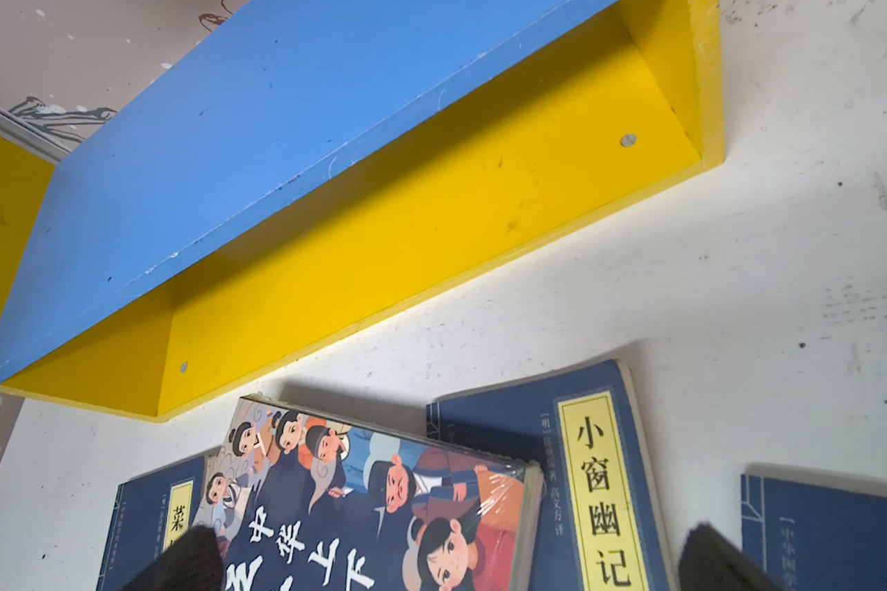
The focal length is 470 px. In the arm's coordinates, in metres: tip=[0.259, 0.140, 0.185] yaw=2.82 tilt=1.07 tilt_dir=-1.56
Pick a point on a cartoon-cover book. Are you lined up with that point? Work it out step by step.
Cartoon-cover book: at (378, 532)
Where the gripper would land if it went straight down: (625, 553)
Error right in the picture ≈ -0.126 m
Error up in the picture ≈ 0.011 m
Picture right, in the arm's axes = (cos(yaw), sin(yaw)) = (cos(2.82), sin(2.82)) = (-0.949, 0.316)
Picture up, in the arm's axes = (-sin(yaw), cos(yaw)) = (-0.316, -0.949)
Move = error right × picture right + error up × picture up = -0.126 × (-0.949, 0.316) + 0.011 × (-0.316, -0.949) = (0.116, -0.050) m
Goal = tip + move = (0.259, 0.140) + (0.116, -0.050) = (0.375, 0.090) m
Distance to move = √(0.116² + (-0.050)²) = 0.126 m
Lined up (within 0.02 m)? 0.126 ≥ 0.02, so no
